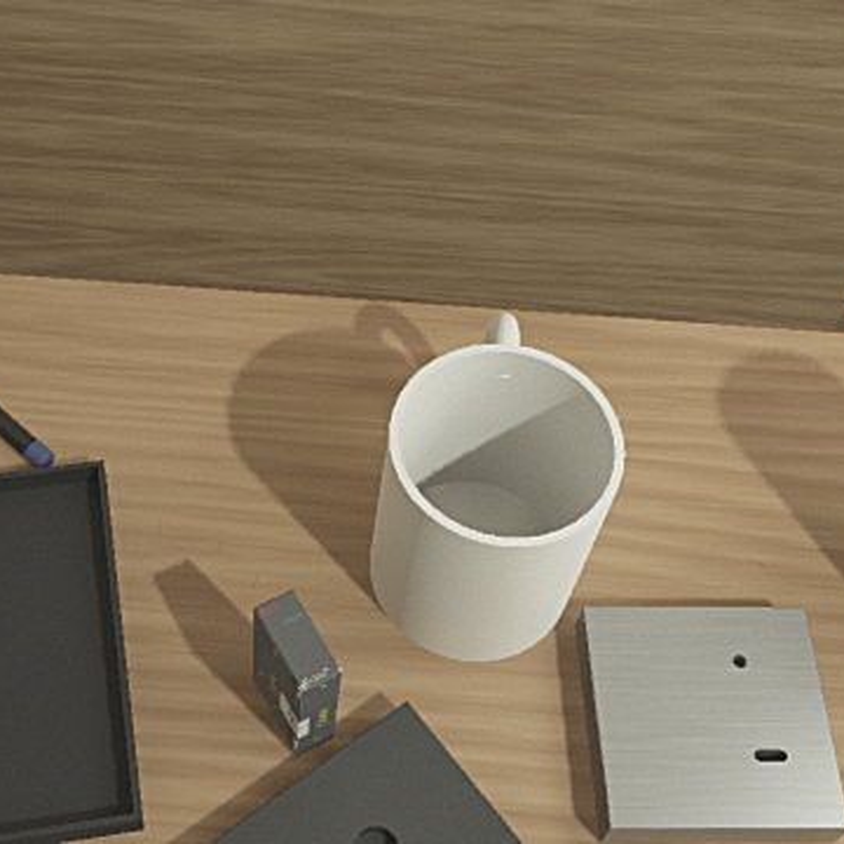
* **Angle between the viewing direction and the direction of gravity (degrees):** 32
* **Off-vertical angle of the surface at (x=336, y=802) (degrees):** 90
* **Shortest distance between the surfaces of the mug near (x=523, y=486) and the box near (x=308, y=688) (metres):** 0.042
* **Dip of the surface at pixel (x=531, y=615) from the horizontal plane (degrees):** 90
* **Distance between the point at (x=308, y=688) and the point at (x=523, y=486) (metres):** 0.147
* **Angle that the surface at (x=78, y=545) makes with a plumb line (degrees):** 90
